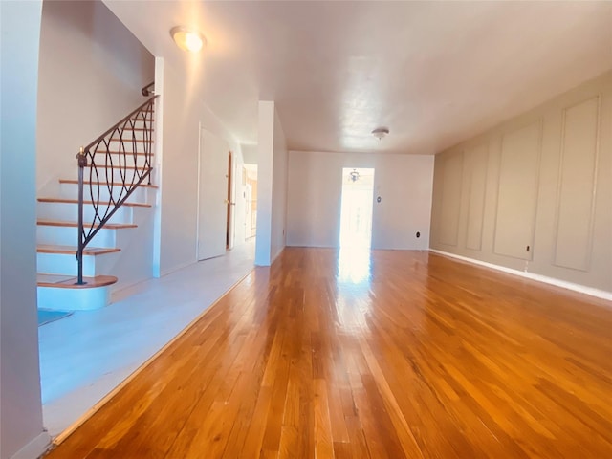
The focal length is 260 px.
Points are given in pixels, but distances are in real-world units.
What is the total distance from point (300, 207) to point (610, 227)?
4997 millimetres

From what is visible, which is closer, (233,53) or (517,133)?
(233,53)

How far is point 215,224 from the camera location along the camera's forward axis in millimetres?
4148

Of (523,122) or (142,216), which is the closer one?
(142,216)

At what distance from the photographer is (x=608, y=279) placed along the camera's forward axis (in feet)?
8.27

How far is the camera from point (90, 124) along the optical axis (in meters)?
3.05

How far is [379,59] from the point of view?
2.49 metres

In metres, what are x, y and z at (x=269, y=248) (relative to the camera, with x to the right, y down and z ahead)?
(-0.51, 0.26, 3.65)

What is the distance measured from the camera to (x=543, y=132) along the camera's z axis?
334cm

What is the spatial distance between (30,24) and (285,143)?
4952 millimetres

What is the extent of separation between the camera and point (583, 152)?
9.28 feet

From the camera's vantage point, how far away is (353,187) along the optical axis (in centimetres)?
1212

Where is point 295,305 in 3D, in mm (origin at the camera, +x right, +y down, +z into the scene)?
(-77, 586, 2033)

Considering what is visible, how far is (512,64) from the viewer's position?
2.51 meters

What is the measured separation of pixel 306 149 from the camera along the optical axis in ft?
20.3

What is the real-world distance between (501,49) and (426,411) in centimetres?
286

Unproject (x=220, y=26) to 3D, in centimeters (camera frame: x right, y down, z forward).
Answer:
(-68, -162, 211)

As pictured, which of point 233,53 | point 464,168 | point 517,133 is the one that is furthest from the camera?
point 464,168

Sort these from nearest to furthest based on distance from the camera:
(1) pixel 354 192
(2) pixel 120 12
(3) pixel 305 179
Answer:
(2) pixel 120 12
(3) pixel 305 179
(1) pixel 354 192

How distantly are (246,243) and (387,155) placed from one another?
410 centimetres

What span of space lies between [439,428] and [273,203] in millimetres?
3224

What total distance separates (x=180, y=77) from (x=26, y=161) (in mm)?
2877

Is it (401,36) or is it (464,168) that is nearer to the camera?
(401,36)
